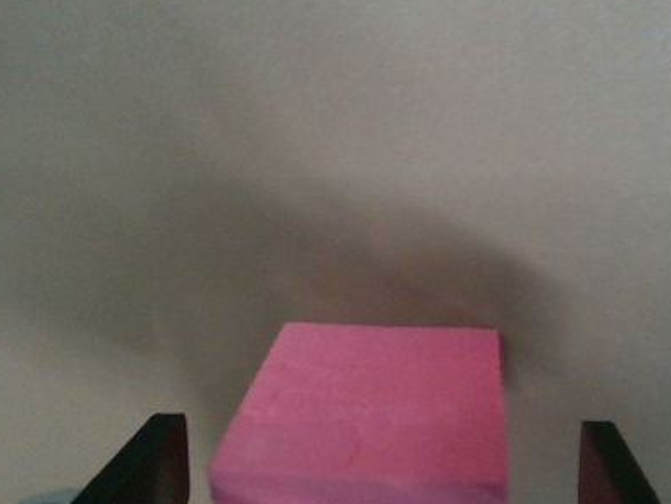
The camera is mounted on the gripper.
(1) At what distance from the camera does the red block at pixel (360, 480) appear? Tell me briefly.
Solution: The distance from the camera to the red block at pixel (360, 480) is 12.7cm.
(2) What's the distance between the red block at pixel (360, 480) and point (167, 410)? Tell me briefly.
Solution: The distance of the red block at pixel (360, 480) from point (167, 410) is about 9.8cm.
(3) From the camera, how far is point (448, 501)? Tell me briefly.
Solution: In this image, the depth of point (448, 501) is roughly 12.5cm.
